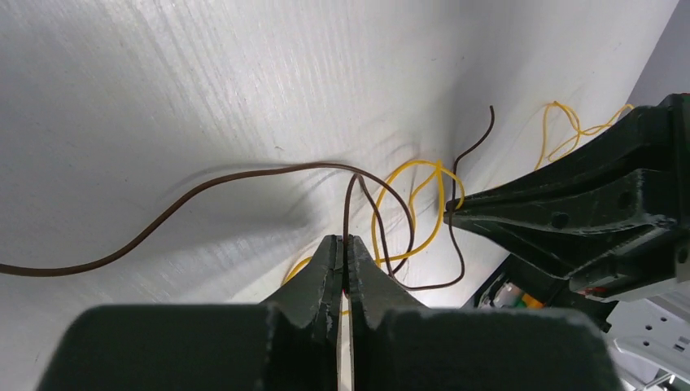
The camera is separated from the spot at pixel [247, 217] by 5.5 in.
The vector from the spot at pixel [161, 68] to the spot at pixel [383, 166] has a length of 4.5 in.
The Euclidean distance from the spot at pixel [584, 110] to the spot at pixel [247, 217] measures 16.5 in.
The actual distance between the spot at pixel [207, 129] and the spot at pixel [604, 19] is close to 14.0 in.
The distance between the lens and the spot at pixel [161, 68] is 3.7 in.
The spot at pixel [207, 129] has a depth from the camera of 4.3 in.
Relative to the camera, the spot at pixel [604, 19] sits at a depth of 11.9 in.
The spot at pixel [355, 145] sits 6.4 in from the camera.
